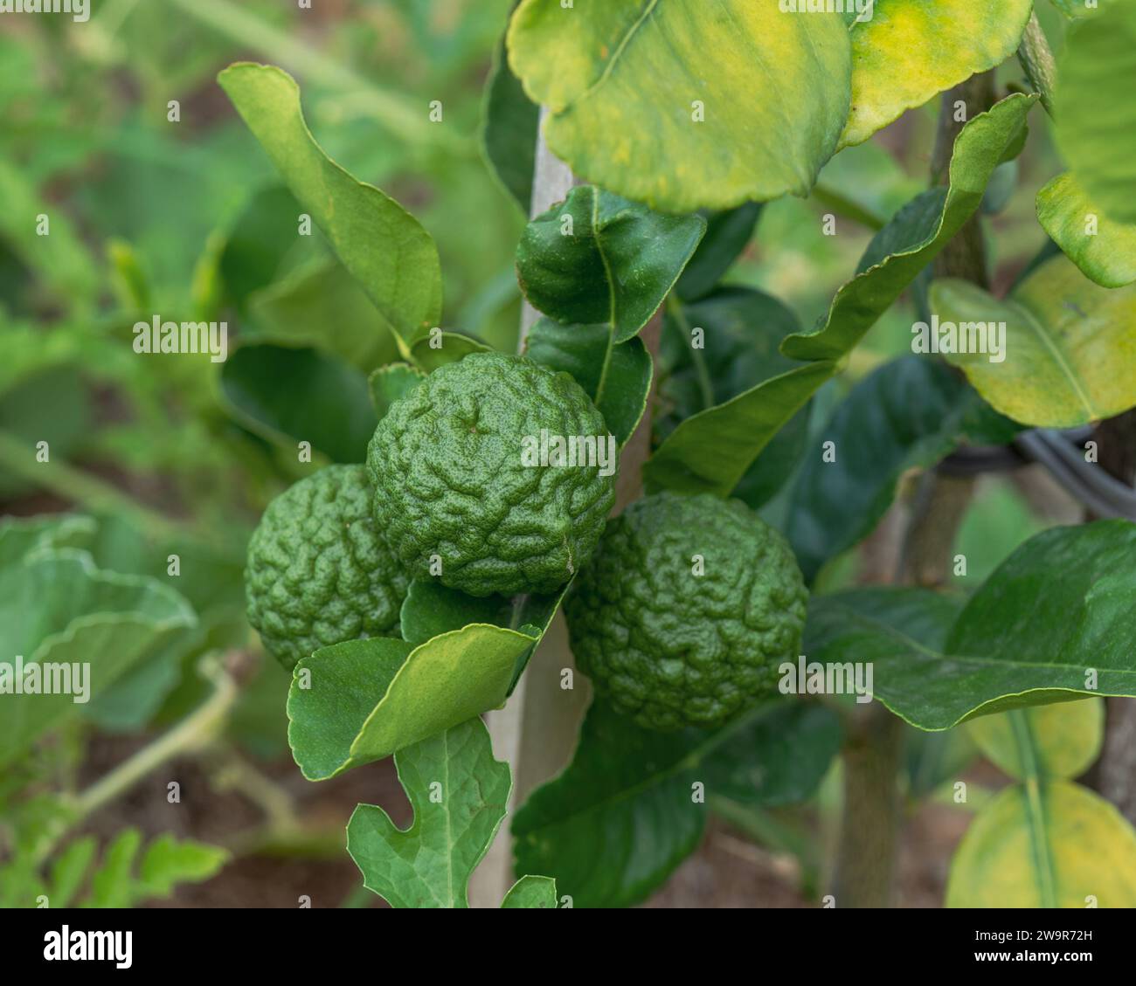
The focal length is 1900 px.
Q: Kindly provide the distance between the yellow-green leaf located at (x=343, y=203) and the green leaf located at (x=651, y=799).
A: 171 mm
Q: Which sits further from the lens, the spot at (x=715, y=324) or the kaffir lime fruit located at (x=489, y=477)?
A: the spot at (x=715, y=324)
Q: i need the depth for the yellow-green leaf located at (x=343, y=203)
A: 403 mm
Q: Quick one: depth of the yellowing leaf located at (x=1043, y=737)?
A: 503 mm
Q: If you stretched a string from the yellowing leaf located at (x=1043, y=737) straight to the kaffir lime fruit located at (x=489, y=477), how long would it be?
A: 201 mm
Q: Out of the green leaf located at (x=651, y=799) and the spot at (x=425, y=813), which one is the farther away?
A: the green leaf located at (x=651, y=799)
